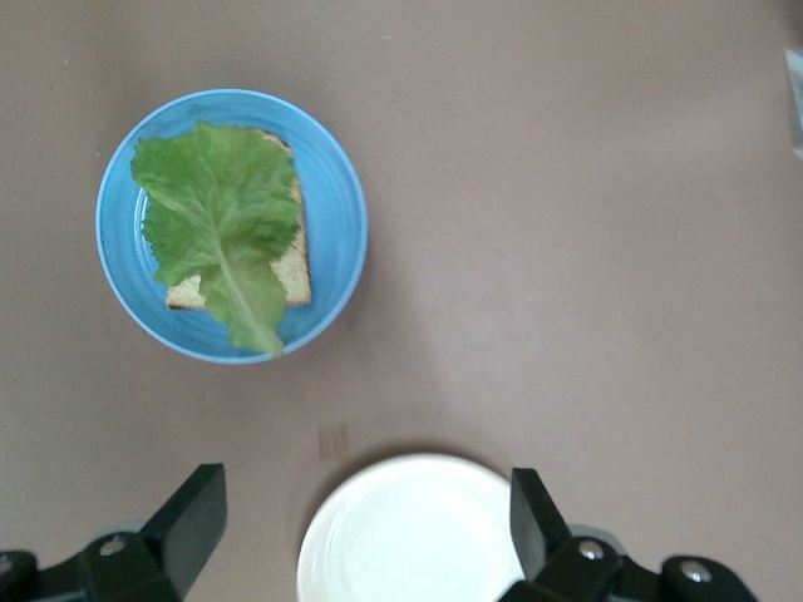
1. The ruffled green lettuce leaf would vanish from the frame earliest under a pan in which direction, left or right?
Right
2. Is the claim 'the ruffled green lettuce leaf is not on the right side of the photo' correct?
Yes
